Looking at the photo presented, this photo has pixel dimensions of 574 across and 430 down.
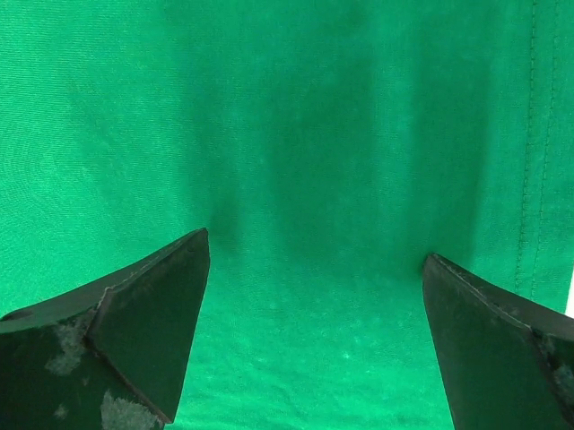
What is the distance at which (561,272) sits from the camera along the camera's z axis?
13.8 cm

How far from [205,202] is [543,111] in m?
0.125

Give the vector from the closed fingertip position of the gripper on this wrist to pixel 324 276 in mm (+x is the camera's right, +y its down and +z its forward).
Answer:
(6, 8, 12)

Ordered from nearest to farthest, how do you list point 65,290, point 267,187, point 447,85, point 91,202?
1. point 447,85
2. point 267,187
3. point 91,202
4. point 65,290

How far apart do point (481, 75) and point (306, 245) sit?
0.287 ft

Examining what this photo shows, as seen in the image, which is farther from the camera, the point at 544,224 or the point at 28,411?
the point at 544,224

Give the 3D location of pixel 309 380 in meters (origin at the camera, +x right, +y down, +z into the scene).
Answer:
(0.011, 0.080, 0.186)

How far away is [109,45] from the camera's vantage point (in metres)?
0.142

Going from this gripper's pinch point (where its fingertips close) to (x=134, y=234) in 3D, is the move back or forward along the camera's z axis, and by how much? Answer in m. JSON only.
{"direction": "forward", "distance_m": 0.024}

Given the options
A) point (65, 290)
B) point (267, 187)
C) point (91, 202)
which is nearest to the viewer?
point (267, 187)

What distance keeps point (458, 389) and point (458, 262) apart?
0.053m

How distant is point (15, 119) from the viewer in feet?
0.533

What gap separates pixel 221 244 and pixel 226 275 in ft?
0.050

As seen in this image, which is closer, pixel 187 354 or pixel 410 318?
pixel 187 354

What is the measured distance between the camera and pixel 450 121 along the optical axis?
126mm

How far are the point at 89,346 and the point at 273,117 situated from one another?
9.2 centimetres

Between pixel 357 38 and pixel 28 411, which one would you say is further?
pixel 357 38

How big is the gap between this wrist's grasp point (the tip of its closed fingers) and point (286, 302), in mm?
31

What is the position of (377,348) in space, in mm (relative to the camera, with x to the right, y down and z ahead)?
(40, 60, 170)

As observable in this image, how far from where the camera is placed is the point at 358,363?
176 mm

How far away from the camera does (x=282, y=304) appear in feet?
0.562

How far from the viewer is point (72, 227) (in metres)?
0.179

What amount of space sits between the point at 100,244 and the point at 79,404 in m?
0.115

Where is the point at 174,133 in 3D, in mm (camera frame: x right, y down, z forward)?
(-42, -31, 150)

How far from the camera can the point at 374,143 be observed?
135 mm

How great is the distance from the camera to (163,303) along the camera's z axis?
113mm

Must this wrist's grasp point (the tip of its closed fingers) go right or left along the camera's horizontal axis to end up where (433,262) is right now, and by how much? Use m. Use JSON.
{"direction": "right", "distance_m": 0.042}
